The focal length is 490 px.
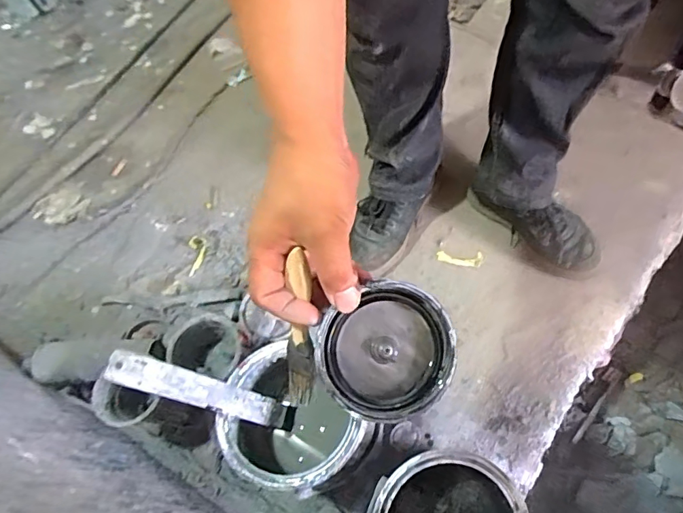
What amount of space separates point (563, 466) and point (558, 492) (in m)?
0.048

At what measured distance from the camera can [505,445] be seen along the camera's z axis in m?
0.666

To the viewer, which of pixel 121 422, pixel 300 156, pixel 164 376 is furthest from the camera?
pixel 121 422

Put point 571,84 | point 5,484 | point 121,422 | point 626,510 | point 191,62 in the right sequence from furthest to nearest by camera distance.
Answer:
1. point 191,62
2. point 626,510
3. point 121,422
4. point 571,84
5. point 5,484

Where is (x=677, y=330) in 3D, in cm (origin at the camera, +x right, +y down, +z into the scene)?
(69.6, 15.0, 90.2)

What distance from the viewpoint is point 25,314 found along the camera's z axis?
898 mm

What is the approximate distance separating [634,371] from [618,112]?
0.502 metres

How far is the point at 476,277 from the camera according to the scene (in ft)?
2.581

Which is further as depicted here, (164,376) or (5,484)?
(164,376)

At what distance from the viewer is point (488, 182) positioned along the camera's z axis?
74.3cm

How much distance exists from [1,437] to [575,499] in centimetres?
85.3

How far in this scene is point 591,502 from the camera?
2.625ft

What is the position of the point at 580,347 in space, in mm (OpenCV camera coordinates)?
(376, 141, 704)

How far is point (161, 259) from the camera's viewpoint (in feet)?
2.975

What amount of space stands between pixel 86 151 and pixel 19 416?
1.940 ft

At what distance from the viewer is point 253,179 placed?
3.097 ft

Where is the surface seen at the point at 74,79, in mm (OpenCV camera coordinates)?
(-534, -357, 1167)

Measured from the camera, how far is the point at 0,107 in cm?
119.4

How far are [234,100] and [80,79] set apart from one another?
1.149 ft

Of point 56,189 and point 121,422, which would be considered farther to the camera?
point 56,189

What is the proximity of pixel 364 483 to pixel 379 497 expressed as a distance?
197mm

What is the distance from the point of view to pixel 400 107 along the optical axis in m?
0.669
